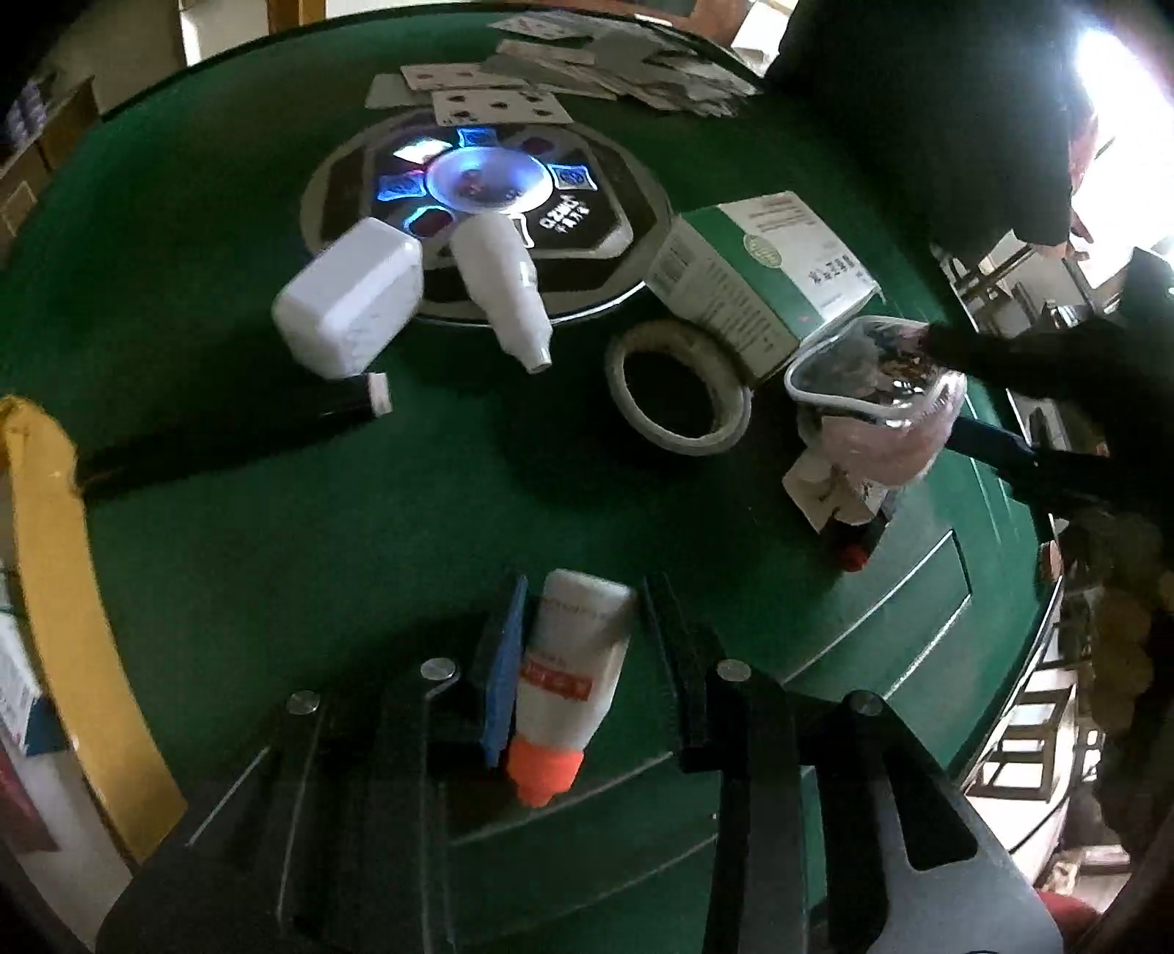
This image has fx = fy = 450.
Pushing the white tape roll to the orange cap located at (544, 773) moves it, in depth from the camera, closer
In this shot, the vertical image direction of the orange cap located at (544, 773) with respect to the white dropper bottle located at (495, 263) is down.
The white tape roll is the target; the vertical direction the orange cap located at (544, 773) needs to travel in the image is up.
